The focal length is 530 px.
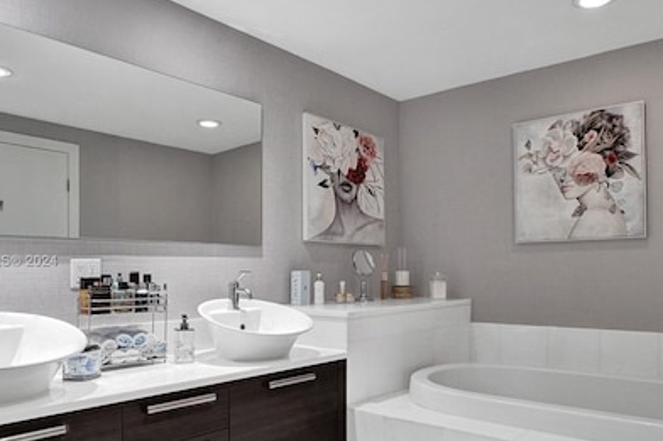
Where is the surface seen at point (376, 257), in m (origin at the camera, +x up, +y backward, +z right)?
(-0.27, -3.70, 0.32)

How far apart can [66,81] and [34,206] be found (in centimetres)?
52

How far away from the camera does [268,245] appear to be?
9.64 ft

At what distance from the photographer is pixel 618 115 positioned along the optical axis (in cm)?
290

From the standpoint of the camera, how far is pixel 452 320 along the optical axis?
3.30 m

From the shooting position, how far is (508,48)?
3.01 meters

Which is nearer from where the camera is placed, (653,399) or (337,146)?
(653,399)

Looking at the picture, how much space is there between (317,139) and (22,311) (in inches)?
70.0

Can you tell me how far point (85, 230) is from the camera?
88.9 inches

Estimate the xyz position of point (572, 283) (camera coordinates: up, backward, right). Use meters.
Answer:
(-0.37, -3.02, 1.44)

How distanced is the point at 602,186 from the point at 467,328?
1.22 m

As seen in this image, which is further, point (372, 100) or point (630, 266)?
point (372, 100)

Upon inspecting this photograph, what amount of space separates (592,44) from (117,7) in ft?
7.86

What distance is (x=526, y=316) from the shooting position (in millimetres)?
3202

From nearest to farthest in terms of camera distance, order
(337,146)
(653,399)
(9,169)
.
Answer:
(9,169) → (653,399) → (337,146)

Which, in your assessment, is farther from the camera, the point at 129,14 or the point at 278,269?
the point at 278,269

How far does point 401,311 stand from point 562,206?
117 centimetres

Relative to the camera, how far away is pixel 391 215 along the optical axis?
12.5 feet

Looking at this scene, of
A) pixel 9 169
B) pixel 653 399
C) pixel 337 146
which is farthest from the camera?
pixel 337 146

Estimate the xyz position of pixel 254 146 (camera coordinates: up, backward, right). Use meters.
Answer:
(0.39, -2.91, -0.39)

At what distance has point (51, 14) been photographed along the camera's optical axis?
7.31ft

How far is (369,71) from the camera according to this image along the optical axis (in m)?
3.43

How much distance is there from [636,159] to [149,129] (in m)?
2.51
